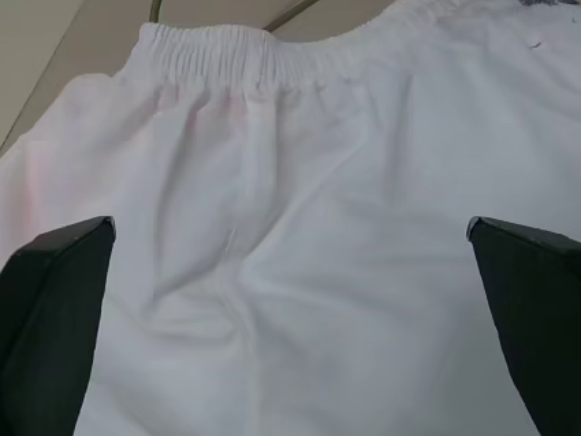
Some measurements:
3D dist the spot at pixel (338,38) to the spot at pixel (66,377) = 26.2 cm
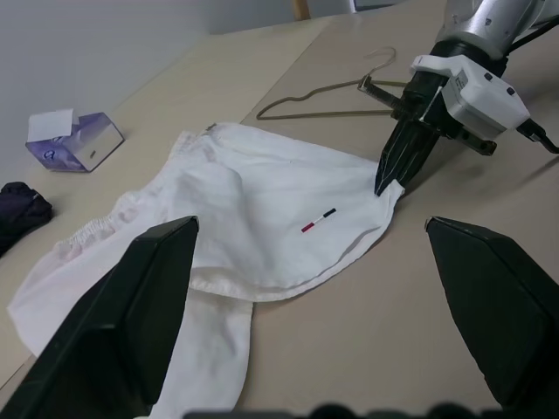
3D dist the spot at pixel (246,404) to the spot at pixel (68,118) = 51.1 cm
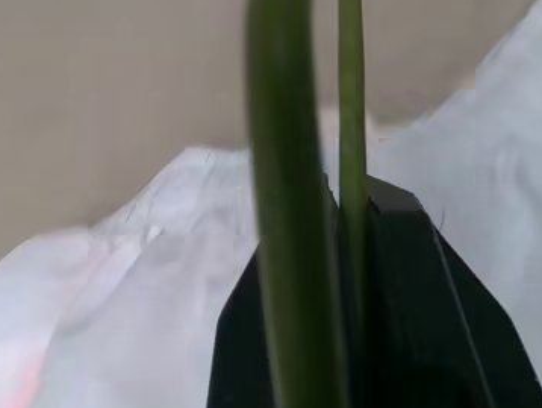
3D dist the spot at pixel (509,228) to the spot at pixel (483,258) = 1.3 cm
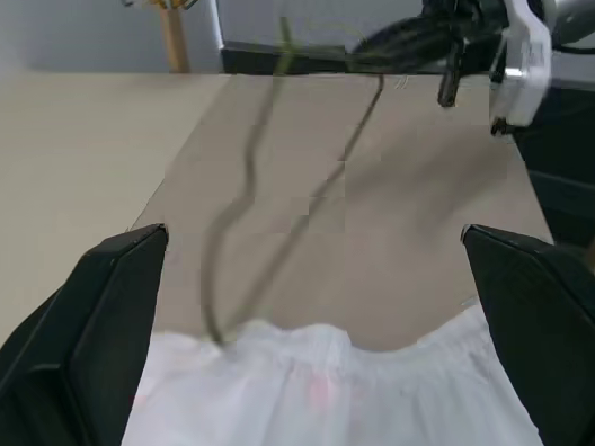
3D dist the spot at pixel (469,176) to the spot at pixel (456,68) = 16.1 cm
